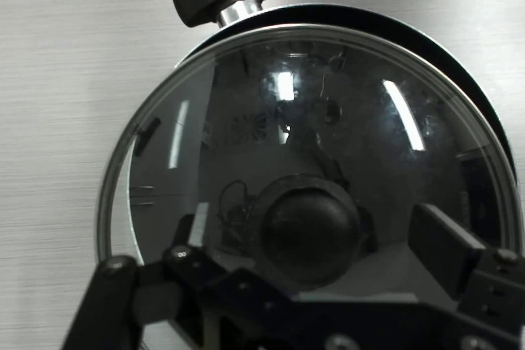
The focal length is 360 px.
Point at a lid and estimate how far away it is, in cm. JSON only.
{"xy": [300, 190], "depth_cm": 17.6}
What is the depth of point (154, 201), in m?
0.214
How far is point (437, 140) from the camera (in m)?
0.202
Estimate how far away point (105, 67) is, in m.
0.348
